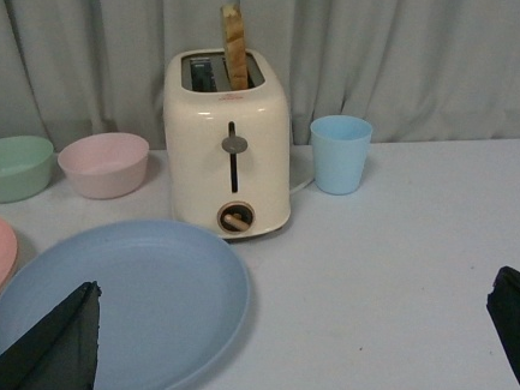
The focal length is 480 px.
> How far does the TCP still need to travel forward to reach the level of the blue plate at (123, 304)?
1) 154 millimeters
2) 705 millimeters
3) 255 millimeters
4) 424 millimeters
3
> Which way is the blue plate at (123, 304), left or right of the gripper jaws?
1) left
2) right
1
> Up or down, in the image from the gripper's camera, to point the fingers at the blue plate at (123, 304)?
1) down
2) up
1
